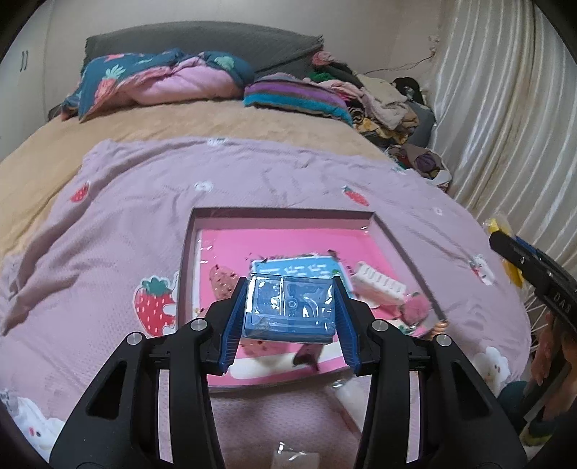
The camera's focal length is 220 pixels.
Who's farther from the camera here, point (362, 101) or point (206, 148)?
Answer: Point (362, 101), by depth.
If I drew a straight line from point (339, 159) to point (224, 70), how long would it be, in cm?
Answer: Estimated: 84.3 cm.
Measure how far point (248, 399) and point (206, 148) are from each other. I need it in cm.
Answer: Straight line: 50.4 cm.
What's the camera's distance to point (248, 399), in cm?
Answer: 15.6 cm, roughly.
